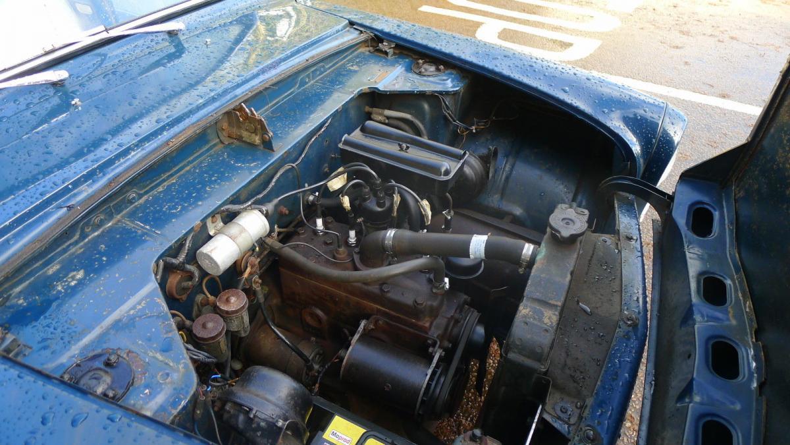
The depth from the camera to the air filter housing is 1.11 m.
